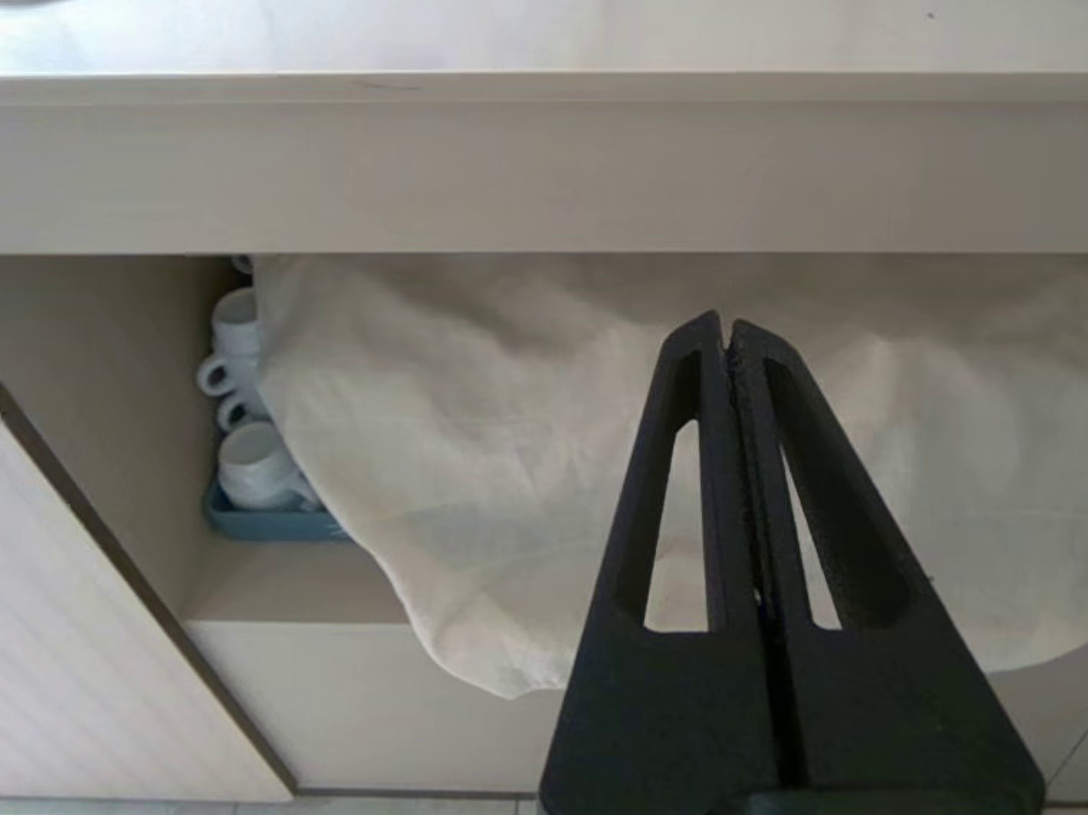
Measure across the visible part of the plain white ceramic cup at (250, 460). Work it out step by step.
Physical size ≈ 8.1 cm
Opposite edges: (231, 430), (280, 508)
Apparent size = √((280 - 231)² + (508 - 430)²) = 92 px
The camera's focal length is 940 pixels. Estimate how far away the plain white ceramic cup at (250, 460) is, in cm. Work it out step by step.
Distance = focal length · physical size / apparent size = 940 · 8.1 / 92 = 82.8 cm
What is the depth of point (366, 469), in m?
0.761
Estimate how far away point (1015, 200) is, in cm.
46.0
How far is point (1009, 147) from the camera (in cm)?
43.7
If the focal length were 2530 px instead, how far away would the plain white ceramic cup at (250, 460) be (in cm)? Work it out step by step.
Distance = focal length · physical size / apparent size = 2530 · 8.1 / 92 = 222.8 cm
